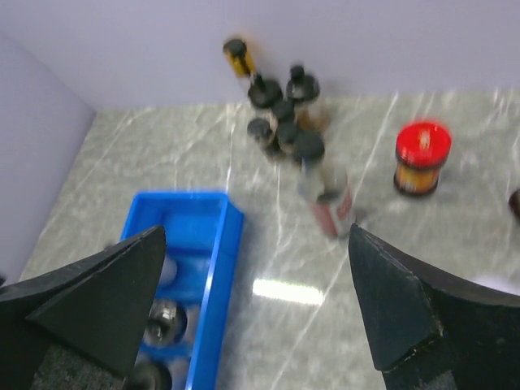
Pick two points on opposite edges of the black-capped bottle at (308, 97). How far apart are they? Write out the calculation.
Actual span ≈ 4.9 cm
Edge pixels: (293, 103), (320, 93)
Apparent span = √((320 - 293)² + (103 - 93)²) = 29 px
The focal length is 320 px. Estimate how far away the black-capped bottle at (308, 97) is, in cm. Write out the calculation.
Depth = focal length · actual span / apparent span = 320 · 4.9 / 29 = 54.1 cm
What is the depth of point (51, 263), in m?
0.711
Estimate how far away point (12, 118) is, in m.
0.713
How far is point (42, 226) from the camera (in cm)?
77.6
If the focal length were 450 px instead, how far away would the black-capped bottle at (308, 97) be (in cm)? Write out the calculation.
Depth = focal length · actual span / apparent span = 450 · 4.9 / 29 = 76.0 cm
